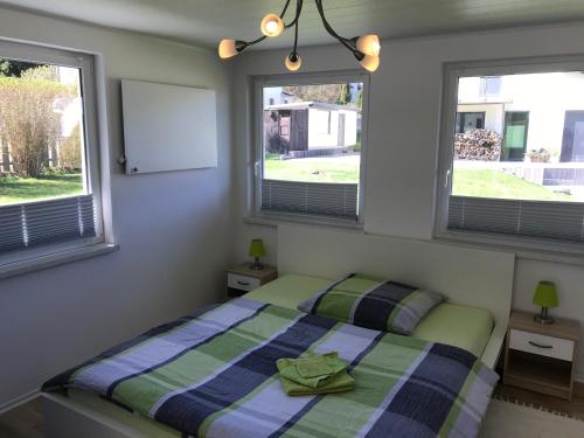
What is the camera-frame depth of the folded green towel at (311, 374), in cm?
223.4
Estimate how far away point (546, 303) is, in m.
2.979
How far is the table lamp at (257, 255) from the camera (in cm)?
411.7
